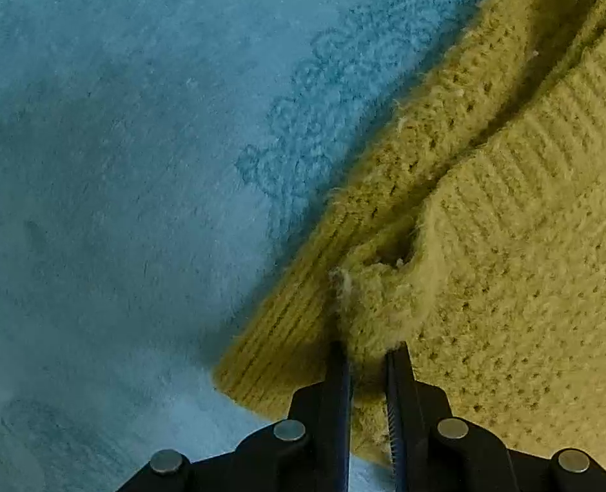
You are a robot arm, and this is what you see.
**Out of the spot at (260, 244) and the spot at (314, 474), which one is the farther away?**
The spot at (260, 244) is more distant.

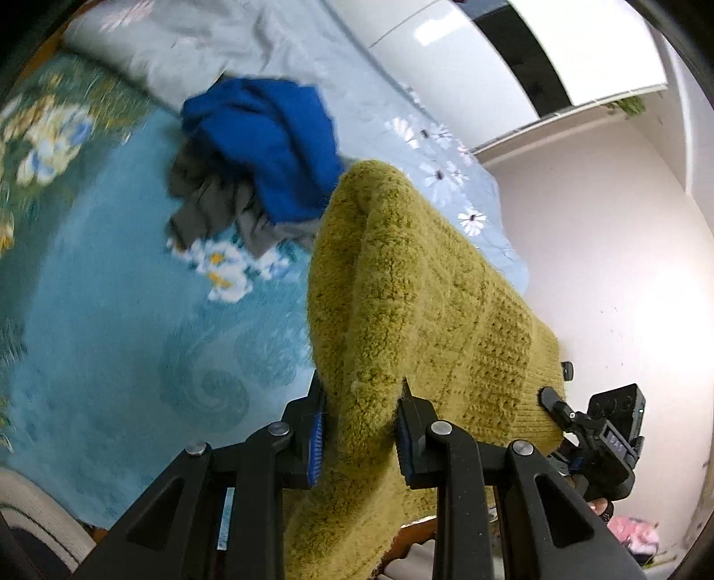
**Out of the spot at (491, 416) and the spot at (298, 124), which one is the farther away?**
The spot at (298, 124) is more distant.

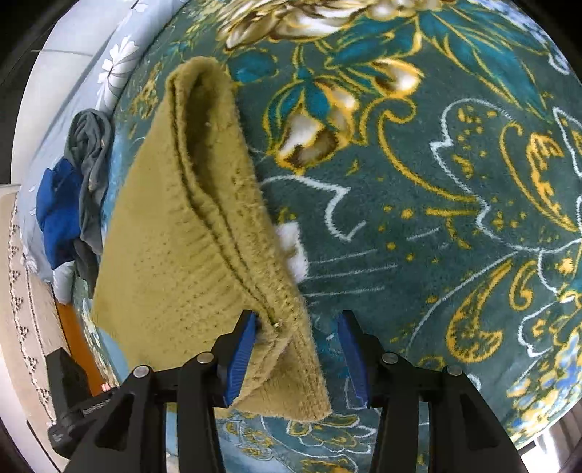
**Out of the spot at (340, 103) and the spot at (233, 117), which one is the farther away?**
The spot at (233, 117) is more distant.

